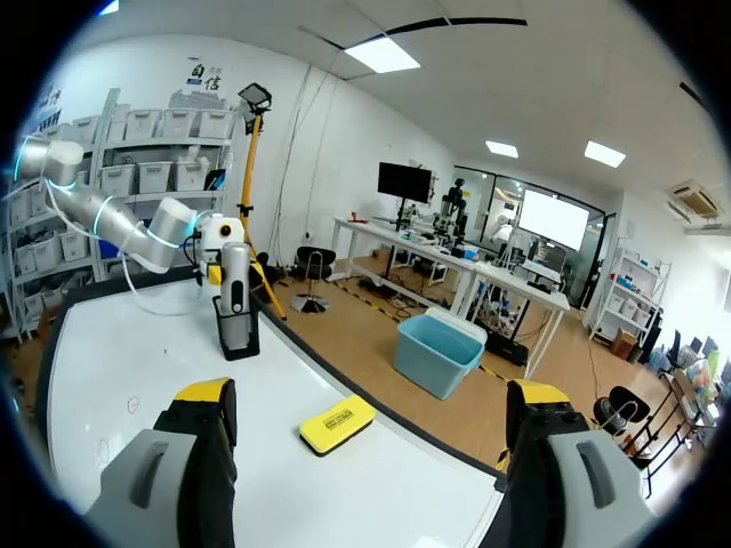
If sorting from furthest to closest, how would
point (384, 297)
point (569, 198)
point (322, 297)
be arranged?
point (569, 198) > point (384, 297) > point (322, 297)

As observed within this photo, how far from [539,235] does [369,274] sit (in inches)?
75.94

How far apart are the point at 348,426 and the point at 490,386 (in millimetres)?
1653

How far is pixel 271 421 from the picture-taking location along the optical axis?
279 mm

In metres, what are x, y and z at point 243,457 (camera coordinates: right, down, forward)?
(-0.162, 0.225, 0.211)

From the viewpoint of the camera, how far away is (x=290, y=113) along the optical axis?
2.169 meters

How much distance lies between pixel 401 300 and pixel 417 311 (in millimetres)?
258

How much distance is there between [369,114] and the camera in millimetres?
2996

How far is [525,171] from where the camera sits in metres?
4.278

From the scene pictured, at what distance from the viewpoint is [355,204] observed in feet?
11.429

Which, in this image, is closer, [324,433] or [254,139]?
[324,433]

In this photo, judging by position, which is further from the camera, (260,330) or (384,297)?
(384,297)

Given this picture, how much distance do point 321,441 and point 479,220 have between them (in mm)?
5933

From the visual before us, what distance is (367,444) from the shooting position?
280 mm

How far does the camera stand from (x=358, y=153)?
3142 millimetres

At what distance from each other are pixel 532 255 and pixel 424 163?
3434mm

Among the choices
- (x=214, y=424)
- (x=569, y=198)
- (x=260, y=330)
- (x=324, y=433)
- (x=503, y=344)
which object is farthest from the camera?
(x=569, y=198)

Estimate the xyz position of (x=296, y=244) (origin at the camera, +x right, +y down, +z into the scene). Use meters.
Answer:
(-0.954, -0.440, 2.934)

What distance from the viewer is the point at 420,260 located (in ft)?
12.579

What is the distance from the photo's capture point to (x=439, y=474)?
0.239 m

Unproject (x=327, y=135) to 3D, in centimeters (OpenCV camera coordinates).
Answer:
(-56.8, -184.9, 265.5)

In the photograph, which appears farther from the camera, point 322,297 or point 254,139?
point 322,297

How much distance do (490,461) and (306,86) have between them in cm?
380.1
